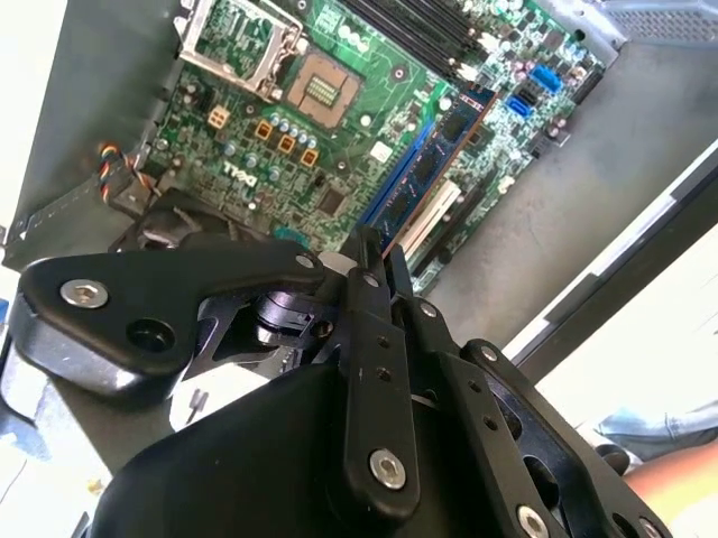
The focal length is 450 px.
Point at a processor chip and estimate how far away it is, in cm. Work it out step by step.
Location: (322, 92)
Endpoints: (307, 116), (338, 64)
Apparent span = sqrt((338 - 307)^2 + (116 - 64)^2) = 61 px
Real span: about 4.0 cm
Distance = focal length * real span / apparent span = 450 * 4.0 / 61 = 29.5 cm
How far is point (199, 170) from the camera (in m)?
0.331
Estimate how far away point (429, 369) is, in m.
0.099
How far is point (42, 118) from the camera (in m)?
0.176
